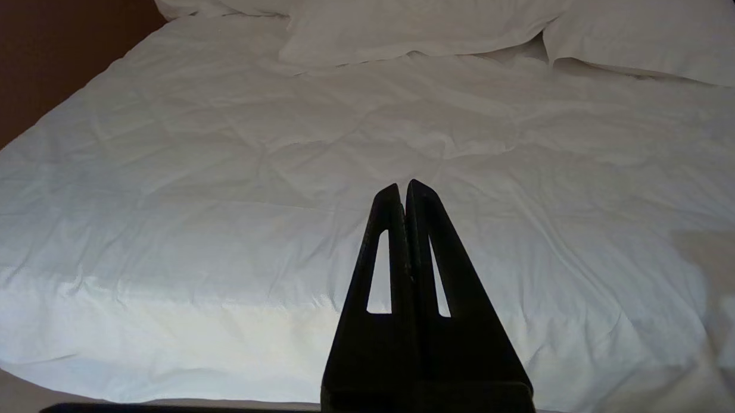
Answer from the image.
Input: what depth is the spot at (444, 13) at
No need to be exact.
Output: 893 millimeters
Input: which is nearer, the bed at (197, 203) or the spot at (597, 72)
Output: the bed at (197, 203)
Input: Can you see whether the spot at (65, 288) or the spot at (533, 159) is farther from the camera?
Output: the spot at (533, 159)
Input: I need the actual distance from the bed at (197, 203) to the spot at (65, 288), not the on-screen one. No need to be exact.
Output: 202 millimeters
